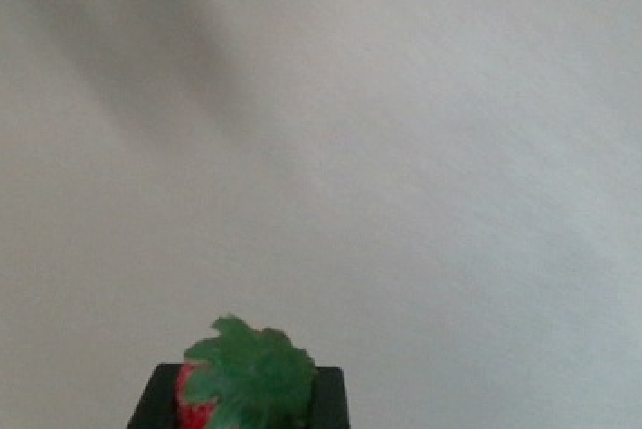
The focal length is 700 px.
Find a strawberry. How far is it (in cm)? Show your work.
Pixel: (243, 379)
Edges: (177, 395), (308, 412)
Span in pixels = sqrt((308 - 177)**2 + (412 - 395)**2) = 132 px
Real span ~ 2.6 cm
Depth = focal length * real span / span in pixels = 700 * 2.6 / 132 = 13.8 cm
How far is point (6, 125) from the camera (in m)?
0.248
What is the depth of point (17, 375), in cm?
28.8
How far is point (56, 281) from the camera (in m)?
0.271
